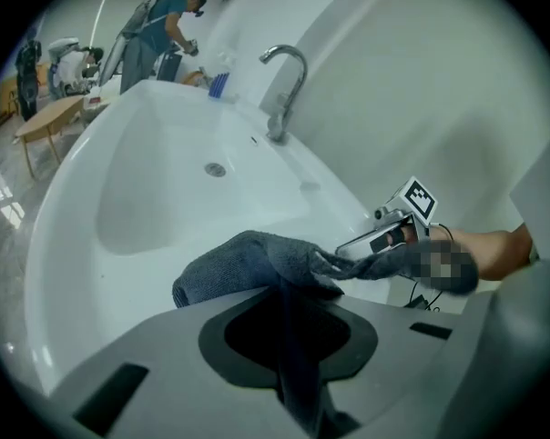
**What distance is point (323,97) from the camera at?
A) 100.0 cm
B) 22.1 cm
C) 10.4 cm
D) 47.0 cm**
D

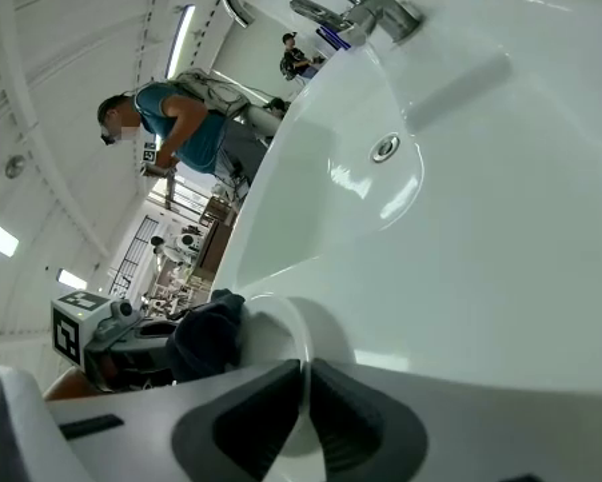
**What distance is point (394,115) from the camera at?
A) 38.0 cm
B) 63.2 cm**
A

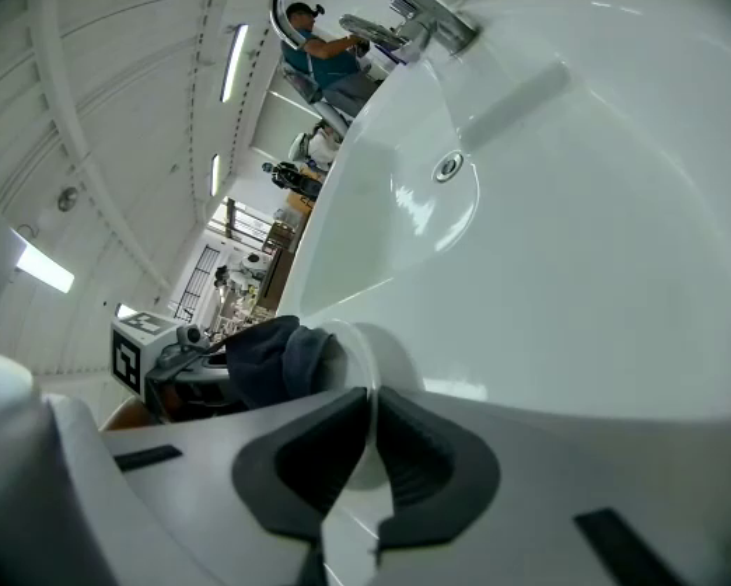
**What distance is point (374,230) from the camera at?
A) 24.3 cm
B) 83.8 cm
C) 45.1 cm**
C

